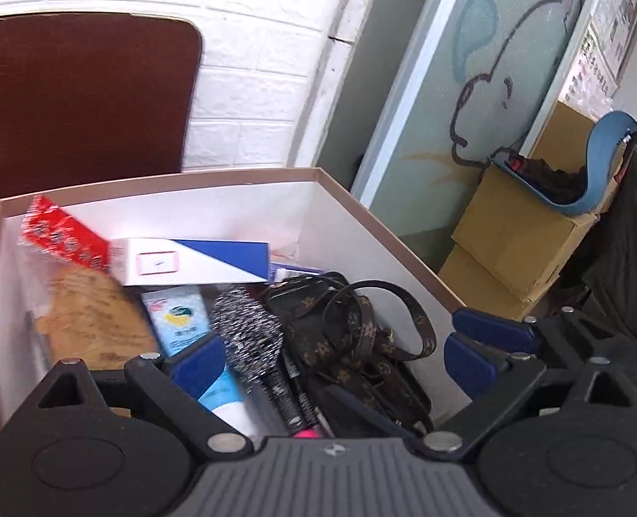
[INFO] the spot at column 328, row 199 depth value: 0.359m
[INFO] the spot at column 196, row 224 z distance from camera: 0.315m
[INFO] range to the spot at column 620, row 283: 1.036m
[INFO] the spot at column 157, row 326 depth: 0.240m
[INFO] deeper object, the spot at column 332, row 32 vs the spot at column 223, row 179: the spot at column 332, row 32
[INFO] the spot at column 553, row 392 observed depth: 0.075m
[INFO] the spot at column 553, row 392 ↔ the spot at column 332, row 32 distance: 0.537m
